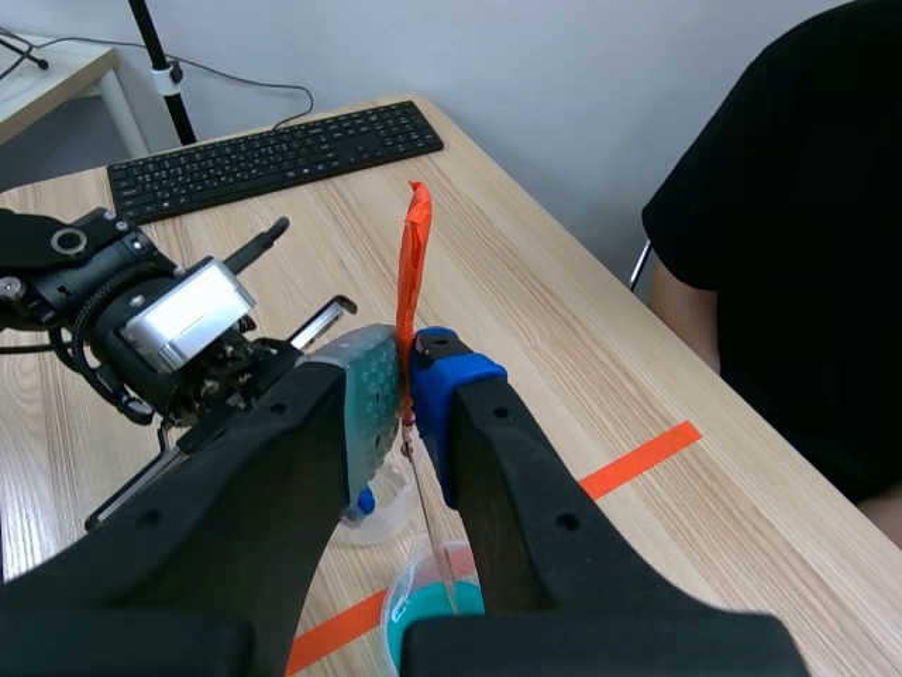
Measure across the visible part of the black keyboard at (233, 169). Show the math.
Actual span ~ 41.8 cm
Endpoints: (113, 198), (428, 124)
Span in pixels = sqrt((428 - 113)**2 + (198 - 124)**2) = 324 px
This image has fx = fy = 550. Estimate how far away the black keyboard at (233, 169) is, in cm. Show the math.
Distance from the camera = focal length * actual span / span in pixels = 550 * 41.8 / 324 = 71.0 cm
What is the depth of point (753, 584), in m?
0.412
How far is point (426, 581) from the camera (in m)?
0.363
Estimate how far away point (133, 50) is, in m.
0.923
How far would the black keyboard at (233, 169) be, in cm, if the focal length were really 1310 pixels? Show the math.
Distance from the camera = focal length * actual span / span in pixels = 1310 * 41.8 / 324 = 169.0 cm
